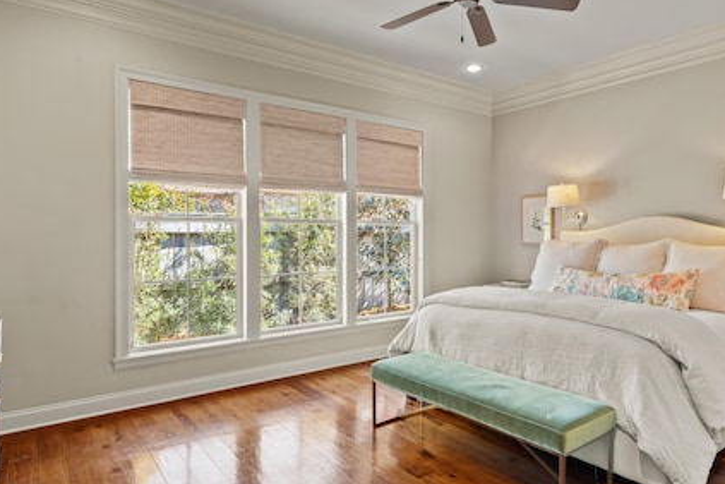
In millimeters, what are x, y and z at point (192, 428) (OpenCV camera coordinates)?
(-1047, 1182, 3366)

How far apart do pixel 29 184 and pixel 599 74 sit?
4.56 metres

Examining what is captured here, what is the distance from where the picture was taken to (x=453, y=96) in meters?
5.40

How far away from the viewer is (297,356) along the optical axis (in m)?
4.48

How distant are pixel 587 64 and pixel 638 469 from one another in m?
3.74

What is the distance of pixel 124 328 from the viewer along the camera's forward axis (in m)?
3.73

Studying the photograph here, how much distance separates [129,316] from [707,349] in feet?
11.8

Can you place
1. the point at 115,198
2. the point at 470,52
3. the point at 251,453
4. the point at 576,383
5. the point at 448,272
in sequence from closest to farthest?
the point at 576,383, the point at 251,453, the point at 115,198, the point at 470,52, the point at 448,272

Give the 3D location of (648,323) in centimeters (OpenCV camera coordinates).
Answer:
(139, 40, 229)

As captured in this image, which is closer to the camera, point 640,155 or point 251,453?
point 251,453

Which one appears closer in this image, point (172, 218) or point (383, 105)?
point (172, 218)

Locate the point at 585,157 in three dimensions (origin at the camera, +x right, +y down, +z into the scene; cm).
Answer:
(220, -83, 473)

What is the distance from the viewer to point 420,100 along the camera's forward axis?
5.18 metres

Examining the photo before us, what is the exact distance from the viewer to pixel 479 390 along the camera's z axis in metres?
2.47

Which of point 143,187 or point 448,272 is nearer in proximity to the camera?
point 143,187

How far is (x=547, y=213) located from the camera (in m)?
4.98

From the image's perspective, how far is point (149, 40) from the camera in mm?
3830

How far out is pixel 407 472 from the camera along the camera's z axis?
260 centimetres

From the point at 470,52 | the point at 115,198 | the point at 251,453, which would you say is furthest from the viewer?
the point at 470,52

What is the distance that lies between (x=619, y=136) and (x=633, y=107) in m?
0.28

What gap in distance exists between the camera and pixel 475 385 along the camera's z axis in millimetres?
2530

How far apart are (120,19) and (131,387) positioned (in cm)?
252

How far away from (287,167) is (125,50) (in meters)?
1.36
